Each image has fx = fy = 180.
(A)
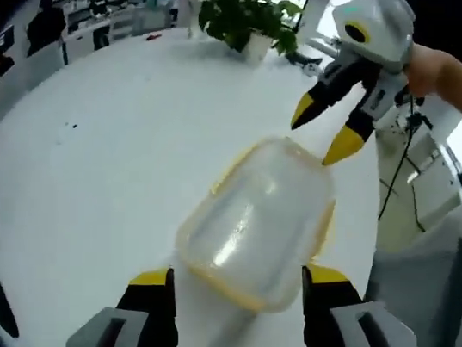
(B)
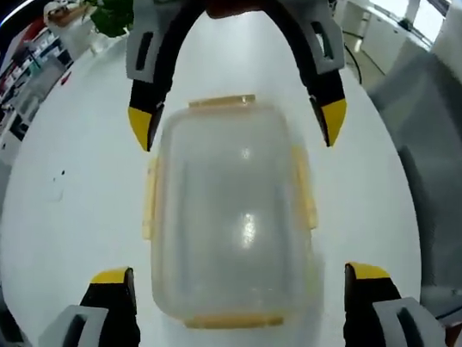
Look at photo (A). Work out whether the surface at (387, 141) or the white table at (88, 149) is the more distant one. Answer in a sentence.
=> Of the surface at (387, 141) and the white table at (88, 149), the camera is farther from the surface at (387, 141).
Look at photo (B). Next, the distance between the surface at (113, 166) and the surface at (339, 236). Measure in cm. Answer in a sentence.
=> The segment joining the surface at (113, 166) and the surface at (339, 236) has a length of 30.9 centimetres.
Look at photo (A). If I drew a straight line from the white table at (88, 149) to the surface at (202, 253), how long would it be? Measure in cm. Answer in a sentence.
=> Between the white table at (88, 149) and the surface at (202, 253), the distance is 25.1 centimetres.
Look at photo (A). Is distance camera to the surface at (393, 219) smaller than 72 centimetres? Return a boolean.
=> false
